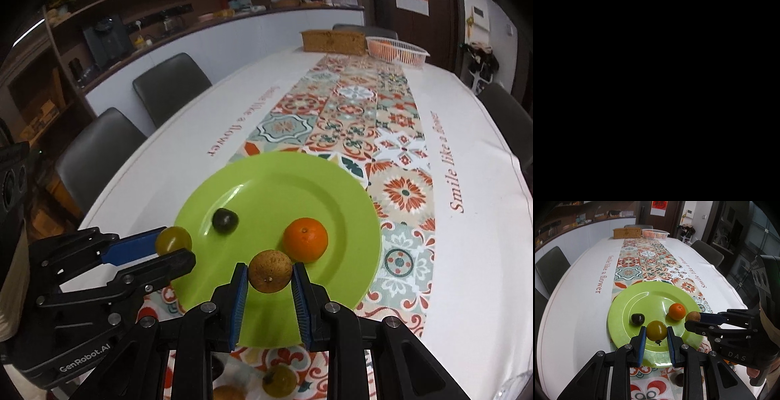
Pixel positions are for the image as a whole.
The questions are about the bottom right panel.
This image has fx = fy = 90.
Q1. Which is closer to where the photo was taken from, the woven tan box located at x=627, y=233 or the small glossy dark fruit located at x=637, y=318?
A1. the small glossy dark fruit

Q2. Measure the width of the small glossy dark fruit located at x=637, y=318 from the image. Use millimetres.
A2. 27 millimetres

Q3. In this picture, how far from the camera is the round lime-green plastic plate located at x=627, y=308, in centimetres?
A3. 20.8 centimetres

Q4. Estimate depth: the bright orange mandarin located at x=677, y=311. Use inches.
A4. 7.7 inches

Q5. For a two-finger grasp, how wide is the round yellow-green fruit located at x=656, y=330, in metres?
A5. 0.027 metres

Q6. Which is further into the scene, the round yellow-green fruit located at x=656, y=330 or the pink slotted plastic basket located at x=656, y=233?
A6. the pink slotted plastic basket

